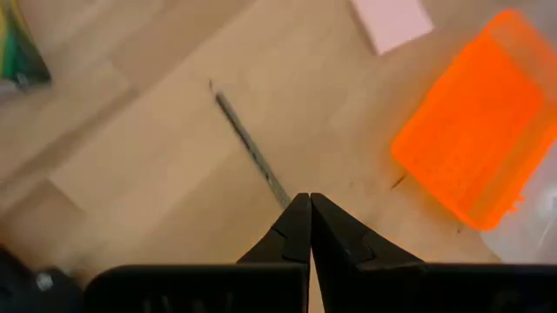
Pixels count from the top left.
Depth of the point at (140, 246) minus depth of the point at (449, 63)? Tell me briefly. Close to -7.3 centimetres.
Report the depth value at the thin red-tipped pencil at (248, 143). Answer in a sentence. The depth is 27.2 centimetres.
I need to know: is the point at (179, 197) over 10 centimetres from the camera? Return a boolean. true
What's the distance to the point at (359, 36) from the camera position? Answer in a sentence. I'd say 30.2 centimetres.
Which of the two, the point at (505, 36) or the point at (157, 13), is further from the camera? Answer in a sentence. I think the point at (505, 36).
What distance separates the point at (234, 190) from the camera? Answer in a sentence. It's 26.7 centimetres away.
